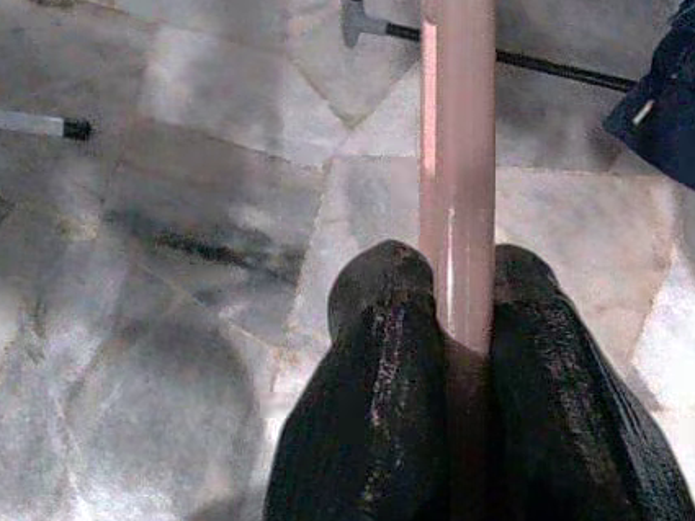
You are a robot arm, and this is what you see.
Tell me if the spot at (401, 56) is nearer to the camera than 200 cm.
yes
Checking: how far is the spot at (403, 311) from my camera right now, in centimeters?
7.4
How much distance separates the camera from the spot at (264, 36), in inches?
34.5
